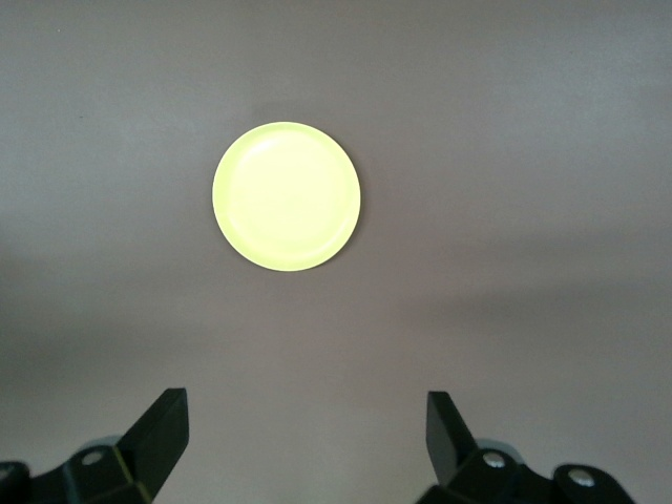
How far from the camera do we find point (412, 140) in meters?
0.504

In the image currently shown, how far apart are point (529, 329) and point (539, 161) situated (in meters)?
0.222

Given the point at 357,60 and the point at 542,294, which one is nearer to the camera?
the point at 357,60

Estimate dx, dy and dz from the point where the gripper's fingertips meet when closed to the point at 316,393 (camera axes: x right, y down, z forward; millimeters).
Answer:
(-21, 140, 417)

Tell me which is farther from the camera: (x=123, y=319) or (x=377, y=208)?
(x=123, y=319)

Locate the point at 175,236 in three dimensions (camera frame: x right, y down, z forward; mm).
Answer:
(-218, -23, 542)

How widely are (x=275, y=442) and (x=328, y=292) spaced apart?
0.809ft

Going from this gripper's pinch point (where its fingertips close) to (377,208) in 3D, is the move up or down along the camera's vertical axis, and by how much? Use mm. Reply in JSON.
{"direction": "up", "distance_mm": 118}

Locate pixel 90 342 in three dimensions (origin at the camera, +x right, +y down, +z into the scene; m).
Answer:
(-0.356, 0.128, 0.579)

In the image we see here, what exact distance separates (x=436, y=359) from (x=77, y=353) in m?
0.515

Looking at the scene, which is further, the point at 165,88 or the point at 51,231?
the point at 51,231

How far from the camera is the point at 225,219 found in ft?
1.718

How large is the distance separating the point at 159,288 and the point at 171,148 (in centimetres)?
19.0

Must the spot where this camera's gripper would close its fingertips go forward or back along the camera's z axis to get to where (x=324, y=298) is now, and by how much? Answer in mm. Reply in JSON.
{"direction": "forward", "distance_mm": 388}

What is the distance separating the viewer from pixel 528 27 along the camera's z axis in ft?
1.551

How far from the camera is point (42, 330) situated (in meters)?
0.578

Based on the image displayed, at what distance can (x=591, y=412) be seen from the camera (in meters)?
0.569

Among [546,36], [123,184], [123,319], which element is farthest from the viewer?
[123,319]

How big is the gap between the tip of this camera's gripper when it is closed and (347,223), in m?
0.368

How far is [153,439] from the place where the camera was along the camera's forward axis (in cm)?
12.2

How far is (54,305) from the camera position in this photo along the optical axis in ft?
1.869

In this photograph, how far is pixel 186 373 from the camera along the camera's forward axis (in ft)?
1.912

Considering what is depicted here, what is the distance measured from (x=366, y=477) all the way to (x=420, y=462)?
0.083m

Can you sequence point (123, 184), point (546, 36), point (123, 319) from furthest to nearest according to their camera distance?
point (123, 319) → point (123, 184) → point (546, 36)

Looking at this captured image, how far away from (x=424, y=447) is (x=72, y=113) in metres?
0.661

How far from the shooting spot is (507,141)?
1.640 ft

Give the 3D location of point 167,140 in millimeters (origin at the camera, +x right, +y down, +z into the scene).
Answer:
(-219, -145, 517)
